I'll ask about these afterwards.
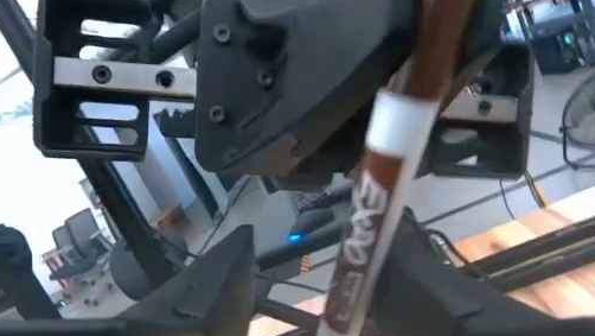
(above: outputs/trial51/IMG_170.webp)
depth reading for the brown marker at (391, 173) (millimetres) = 76
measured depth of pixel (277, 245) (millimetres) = 965
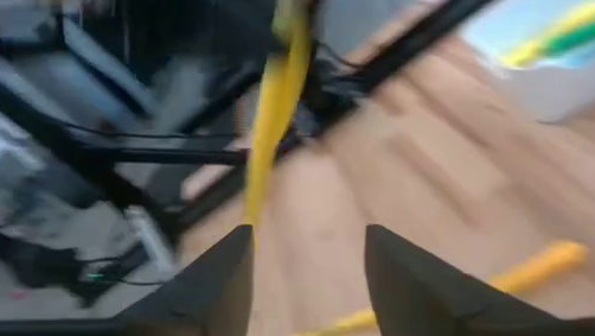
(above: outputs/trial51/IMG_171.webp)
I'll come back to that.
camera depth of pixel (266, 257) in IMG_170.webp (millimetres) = 957
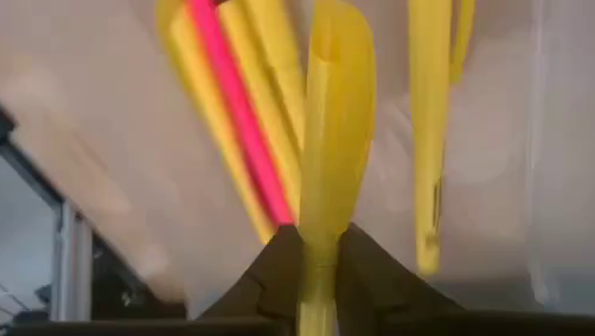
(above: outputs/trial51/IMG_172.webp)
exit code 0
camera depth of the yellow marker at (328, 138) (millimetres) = 86
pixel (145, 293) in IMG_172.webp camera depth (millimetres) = 298
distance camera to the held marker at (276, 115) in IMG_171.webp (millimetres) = 161
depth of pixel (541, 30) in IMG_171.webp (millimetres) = 468
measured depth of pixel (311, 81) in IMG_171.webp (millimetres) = 638
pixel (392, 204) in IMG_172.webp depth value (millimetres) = 164
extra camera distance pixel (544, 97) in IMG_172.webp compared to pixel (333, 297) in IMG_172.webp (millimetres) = 37
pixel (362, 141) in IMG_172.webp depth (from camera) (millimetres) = 89
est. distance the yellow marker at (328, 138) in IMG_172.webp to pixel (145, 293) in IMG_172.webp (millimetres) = 271
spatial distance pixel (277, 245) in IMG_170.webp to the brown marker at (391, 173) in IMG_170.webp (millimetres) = 912
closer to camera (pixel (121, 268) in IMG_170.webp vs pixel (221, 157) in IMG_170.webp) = pixel (221, 157) in IMG_170.webp
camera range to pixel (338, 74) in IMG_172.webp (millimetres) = 82
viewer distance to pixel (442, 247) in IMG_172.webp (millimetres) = 169
